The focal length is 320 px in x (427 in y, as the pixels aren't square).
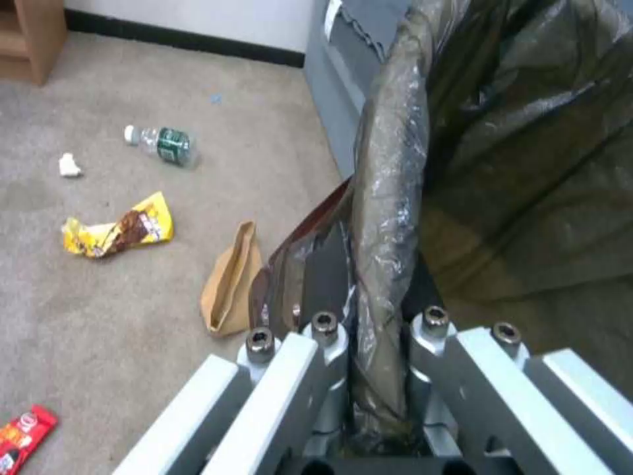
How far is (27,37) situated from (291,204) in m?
0.703

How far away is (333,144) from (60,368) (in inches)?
30.56

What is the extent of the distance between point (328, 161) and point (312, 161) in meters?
0.052

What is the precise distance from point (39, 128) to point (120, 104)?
192 millimetres

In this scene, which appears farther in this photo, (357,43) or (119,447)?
(357,43)

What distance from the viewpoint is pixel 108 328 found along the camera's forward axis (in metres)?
0.515

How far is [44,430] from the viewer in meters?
0.412

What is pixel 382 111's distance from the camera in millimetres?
117

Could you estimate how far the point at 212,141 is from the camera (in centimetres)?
88.9

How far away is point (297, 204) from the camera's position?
2.728 ft

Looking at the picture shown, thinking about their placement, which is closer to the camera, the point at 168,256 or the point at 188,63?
the point at 168,256

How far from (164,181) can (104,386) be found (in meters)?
0.386

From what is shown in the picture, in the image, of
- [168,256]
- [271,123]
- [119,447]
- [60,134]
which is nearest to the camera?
[119,447]

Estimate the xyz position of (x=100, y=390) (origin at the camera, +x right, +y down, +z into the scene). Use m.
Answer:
(-0.312, 0.163, 0.461)

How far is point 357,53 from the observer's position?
0.791 m

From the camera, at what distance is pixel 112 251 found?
1.935ft

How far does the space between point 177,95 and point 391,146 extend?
1020 millimetres

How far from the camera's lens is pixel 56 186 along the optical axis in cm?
65.1

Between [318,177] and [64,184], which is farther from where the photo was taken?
[318,177]

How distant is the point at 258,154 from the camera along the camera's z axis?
916mm

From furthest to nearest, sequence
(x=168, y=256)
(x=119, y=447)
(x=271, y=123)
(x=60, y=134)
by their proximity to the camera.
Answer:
(x=271, y=123), (x=60, y=134), (x=168, y=256), (x=119, y=447)

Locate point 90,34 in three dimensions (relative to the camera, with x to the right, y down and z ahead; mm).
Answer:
(-747, -508, 1050)

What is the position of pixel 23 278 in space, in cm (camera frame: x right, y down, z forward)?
(-48.3, 4.7, 52.4)
